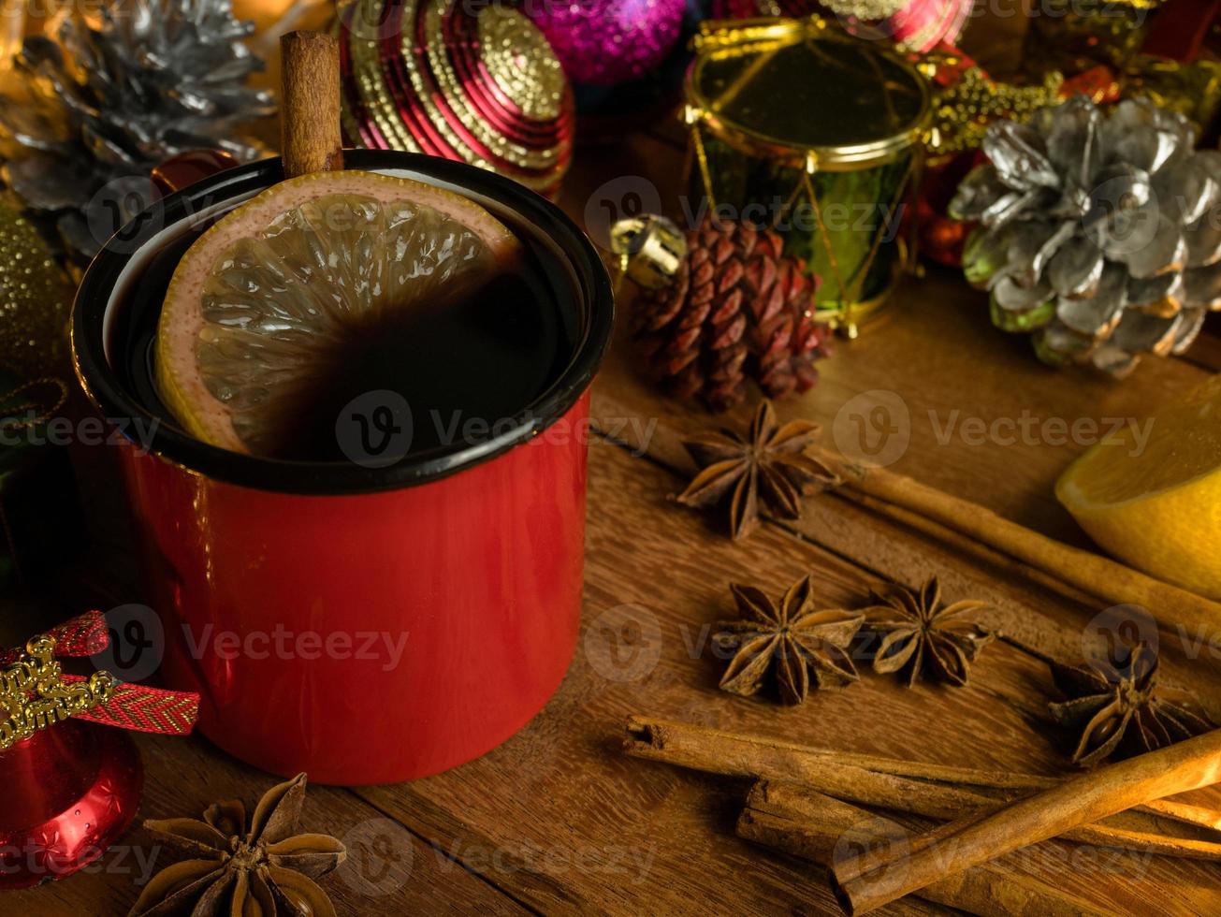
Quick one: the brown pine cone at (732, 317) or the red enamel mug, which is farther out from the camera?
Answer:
The brown pine cone.
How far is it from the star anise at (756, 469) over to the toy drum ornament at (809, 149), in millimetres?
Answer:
Approximately 63 millimeters.
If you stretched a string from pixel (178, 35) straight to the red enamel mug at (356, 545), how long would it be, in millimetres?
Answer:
Approximately 153 millimeters.
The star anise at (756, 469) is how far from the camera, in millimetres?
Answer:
Approximately 341 millimeters.
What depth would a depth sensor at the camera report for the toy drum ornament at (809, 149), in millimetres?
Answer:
Approximately 357 millimeters.
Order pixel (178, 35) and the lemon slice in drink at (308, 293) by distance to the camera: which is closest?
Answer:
The lemon slice in drink at (308, 293).
